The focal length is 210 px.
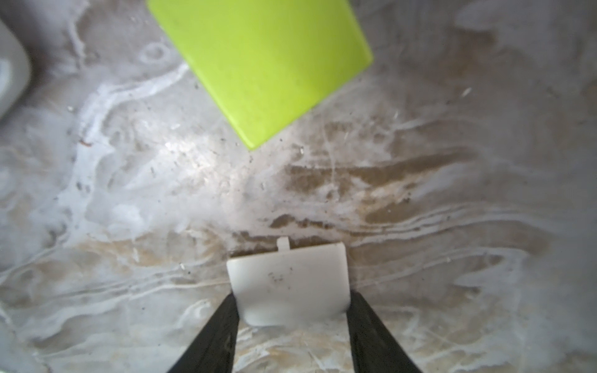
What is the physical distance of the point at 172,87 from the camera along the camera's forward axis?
0.07 metres

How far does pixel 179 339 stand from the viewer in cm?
10.4

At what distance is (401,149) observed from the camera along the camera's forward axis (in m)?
0.07

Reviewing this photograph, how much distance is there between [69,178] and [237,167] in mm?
62

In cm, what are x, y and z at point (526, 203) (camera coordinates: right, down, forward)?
(9.0, 0.7, 8.1)

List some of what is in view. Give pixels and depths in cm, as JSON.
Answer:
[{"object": "green cube", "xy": [268, 61], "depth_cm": 3.8}]

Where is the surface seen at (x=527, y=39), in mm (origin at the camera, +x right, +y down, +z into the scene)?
(71, -41, 63)

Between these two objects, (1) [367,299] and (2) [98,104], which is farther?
(1) [367,299]

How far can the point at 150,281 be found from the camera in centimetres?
9.2

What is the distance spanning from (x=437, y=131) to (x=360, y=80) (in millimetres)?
32

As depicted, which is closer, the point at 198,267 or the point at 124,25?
the point at 124,25

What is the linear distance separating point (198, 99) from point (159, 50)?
16 millimetres

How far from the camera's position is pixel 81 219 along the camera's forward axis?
82 mm

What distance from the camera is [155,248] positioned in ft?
0.28

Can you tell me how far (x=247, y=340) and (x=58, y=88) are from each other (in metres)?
0.12

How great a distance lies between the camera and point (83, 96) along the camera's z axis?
0.07 meters

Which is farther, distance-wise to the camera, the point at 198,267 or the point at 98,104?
the point at 198,267

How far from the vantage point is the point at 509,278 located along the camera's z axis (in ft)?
0.30
